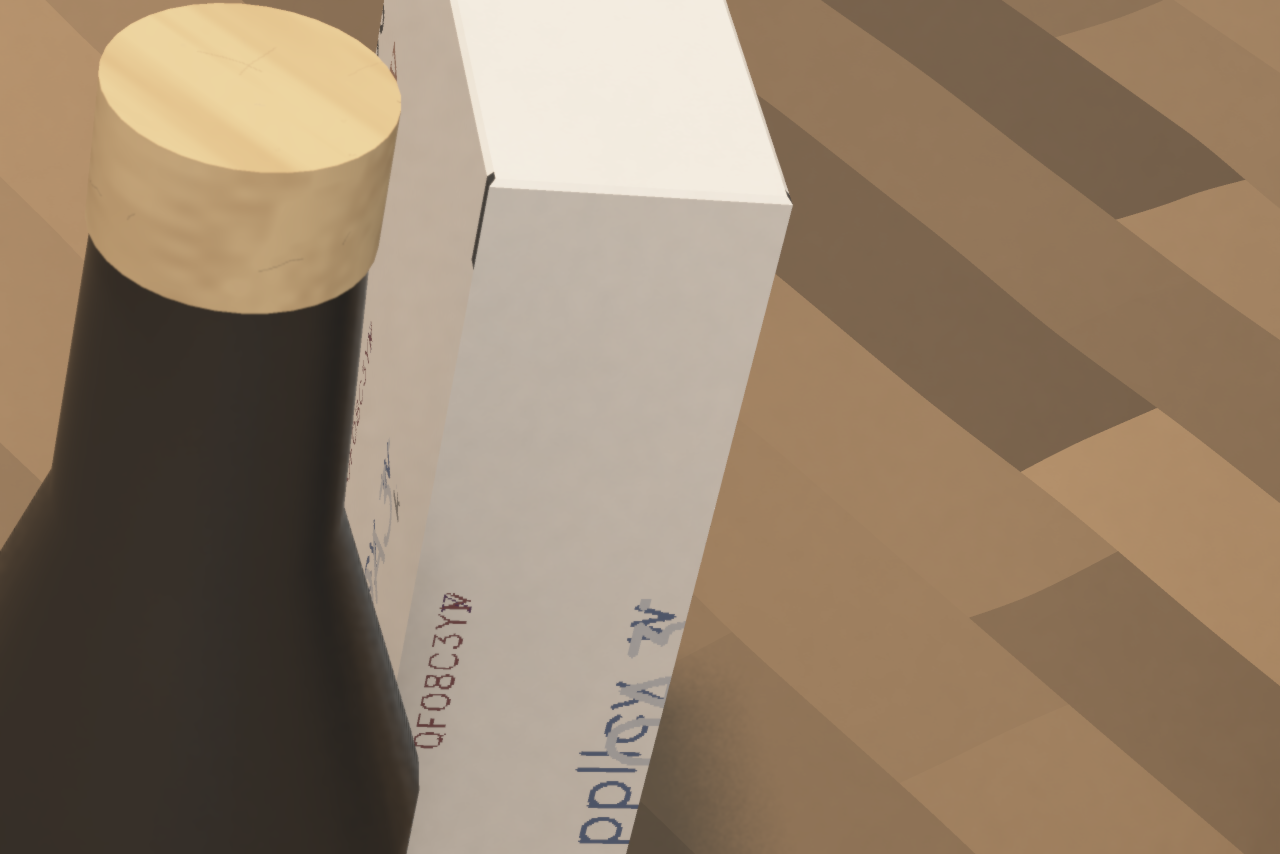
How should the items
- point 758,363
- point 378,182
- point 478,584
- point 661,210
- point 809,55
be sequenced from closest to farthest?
point 378,182, point 661,210, point 478,584, point 758,363, point 809,55

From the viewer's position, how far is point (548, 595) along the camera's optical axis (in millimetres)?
471

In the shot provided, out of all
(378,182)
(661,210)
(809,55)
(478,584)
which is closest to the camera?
(378,182)

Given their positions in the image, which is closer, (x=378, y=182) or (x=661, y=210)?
(x=378, y=182)

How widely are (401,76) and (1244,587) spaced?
251 millimetres

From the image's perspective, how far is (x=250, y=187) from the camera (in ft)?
1.043

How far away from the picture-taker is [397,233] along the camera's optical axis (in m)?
0.493

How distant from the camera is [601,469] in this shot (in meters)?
0.458

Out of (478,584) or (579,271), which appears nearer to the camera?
(579,271)

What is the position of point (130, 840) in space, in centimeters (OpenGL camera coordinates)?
(-5.5, -4.5, -35.8)

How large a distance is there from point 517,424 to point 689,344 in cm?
2.6

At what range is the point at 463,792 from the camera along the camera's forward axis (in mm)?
494

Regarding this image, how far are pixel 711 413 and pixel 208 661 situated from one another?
0.392ft

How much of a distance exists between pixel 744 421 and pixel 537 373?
0.792 ft

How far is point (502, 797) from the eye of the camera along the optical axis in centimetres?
49.6

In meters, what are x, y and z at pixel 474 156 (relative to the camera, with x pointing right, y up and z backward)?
(-0.022, 0.035, -0.435)

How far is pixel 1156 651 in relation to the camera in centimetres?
65.0

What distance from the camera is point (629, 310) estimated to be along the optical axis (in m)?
0.441

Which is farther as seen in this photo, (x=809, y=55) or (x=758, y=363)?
(x=809, y=55)

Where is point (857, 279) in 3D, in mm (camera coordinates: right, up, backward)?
(48, 33, -731)

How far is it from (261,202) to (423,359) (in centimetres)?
14.8

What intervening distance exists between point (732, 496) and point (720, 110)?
0.224 meters

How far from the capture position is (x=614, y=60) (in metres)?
0.452
